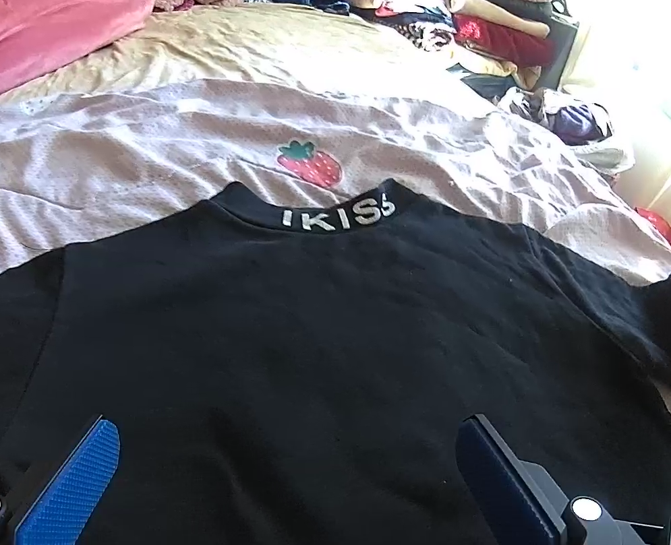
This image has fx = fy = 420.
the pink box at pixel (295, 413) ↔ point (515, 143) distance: Not in frame
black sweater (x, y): (285, 404)
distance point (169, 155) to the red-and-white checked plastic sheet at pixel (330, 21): Can't see any red-and-white checked plastic sheet
